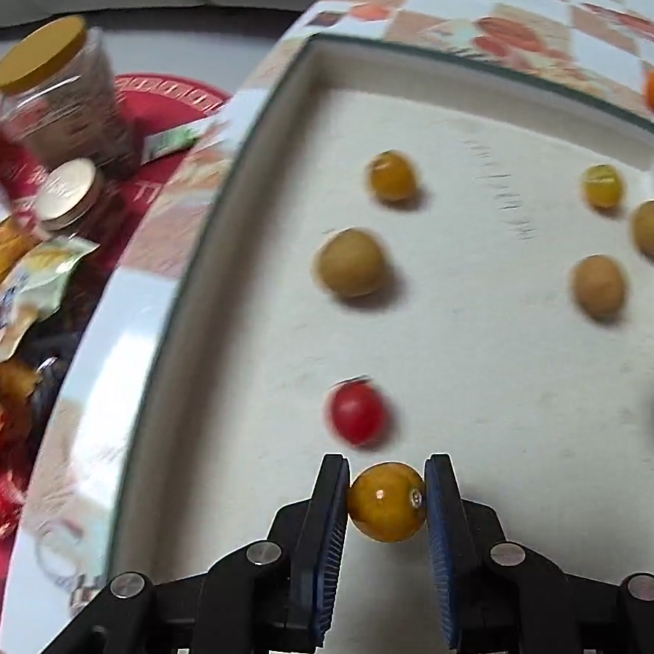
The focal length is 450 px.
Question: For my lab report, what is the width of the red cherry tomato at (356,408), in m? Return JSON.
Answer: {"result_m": 0.019}

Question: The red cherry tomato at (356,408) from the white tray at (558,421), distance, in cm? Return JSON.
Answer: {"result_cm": 8.0}

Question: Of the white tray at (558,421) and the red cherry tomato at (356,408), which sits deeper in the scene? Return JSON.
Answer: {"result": "white tray"}

